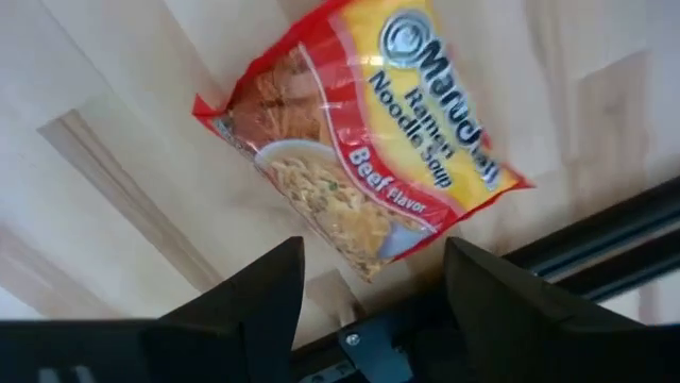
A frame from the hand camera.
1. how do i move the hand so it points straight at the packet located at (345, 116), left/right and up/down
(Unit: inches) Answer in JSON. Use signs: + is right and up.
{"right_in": -0.4, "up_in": 1.4}
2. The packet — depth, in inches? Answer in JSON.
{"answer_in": 6.0}
